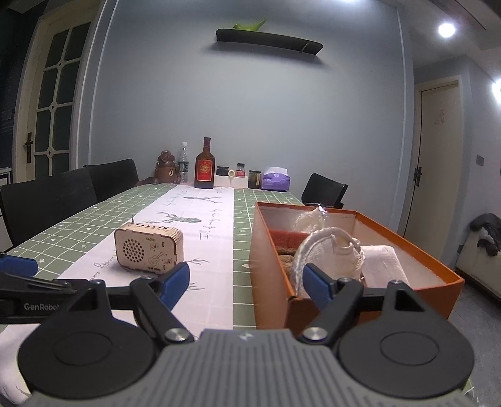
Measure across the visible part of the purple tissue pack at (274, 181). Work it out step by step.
Actual span ≈ 14.7 cm
Edge pixels: (262, 180), (289, 183)
Span in pixels = √((289 − 262)² + (183 − 180)²) = 27 px
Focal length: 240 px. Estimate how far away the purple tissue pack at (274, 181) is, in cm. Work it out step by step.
Distance = focal length × actual span / span in pixels = 240 × 14.7 / 27 = 130.7 cm
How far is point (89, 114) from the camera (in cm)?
115.2
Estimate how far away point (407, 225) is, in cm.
246.8
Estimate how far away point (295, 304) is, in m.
0.15
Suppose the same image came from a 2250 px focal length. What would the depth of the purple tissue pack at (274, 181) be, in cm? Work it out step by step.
Distance = focal length × actual span / span in pixels = 2250 × 14.7 / 27 = 1225.0 cm
